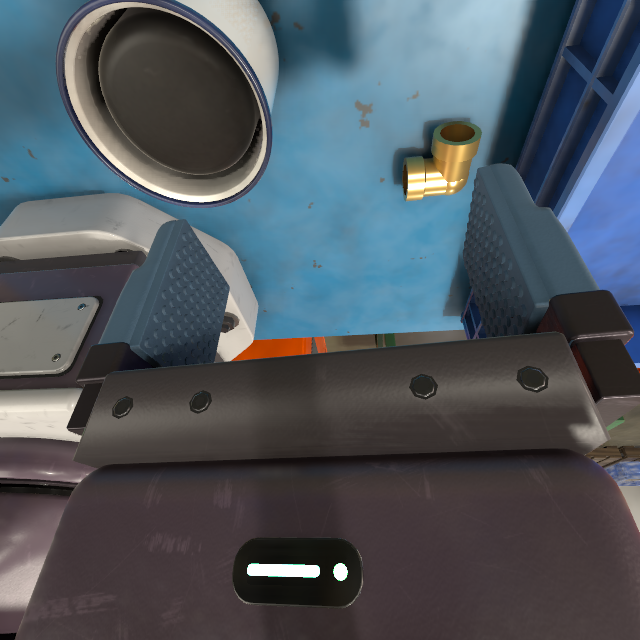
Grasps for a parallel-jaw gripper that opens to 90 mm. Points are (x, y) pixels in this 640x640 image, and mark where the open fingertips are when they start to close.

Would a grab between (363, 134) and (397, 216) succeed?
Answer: No

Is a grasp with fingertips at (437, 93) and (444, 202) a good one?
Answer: Yes

